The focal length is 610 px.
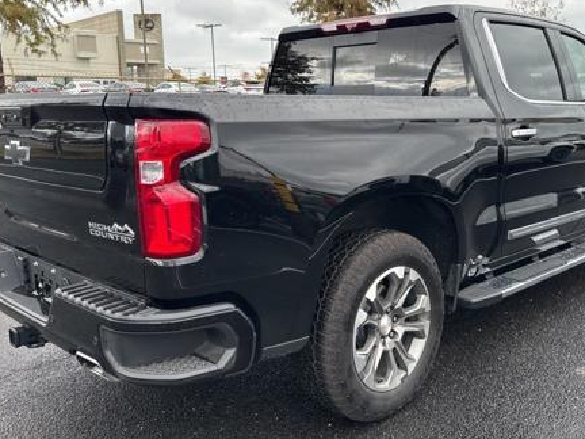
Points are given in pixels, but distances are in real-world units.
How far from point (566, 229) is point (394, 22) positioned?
1768mm

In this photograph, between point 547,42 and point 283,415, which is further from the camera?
point 547,42

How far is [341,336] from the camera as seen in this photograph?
2.57 metres

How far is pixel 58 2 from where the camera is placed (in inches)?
474

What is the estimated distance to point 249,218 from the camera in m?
2.25

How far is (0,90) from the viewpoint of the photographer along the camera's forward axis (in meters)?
13.8

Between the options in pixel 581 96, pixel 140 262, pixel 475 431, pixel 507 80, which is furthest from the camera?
pixel 581 96

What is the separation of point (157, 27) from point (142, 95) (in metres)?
66.9

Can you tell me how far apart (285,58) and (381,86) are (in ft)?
3.22

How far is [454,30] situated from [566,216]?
1.49 meters

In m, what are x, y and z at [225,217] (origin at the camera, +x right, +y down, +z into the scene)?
(-0.24, -0.01, 2.19)

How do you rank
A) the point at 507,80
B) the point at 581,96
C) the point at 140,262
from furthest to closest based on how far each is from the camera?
the point at 581,96, the point at 507,80, the point at 140,262

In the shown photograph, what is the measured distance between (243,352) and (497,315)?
240 centimetres

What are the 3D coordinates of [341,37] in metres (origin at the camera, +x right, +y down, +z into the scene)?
(0.31, -1.15, 3.83)

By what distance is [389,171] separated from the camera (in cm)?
266

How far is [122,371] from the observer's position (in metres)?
2.20

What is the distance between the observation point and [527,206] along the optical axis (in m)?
3.50

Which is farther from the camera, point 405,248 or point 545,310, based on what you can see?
point 545,310

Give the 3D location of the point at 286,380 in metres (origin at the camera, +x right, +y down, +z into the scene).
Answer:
(-0.03, 0.86, 3.33)

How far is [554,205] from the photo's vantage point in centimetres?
373

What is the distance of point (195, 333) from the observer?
2.24 meters

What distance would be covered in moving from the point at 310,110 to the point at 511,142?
1418 millimetres
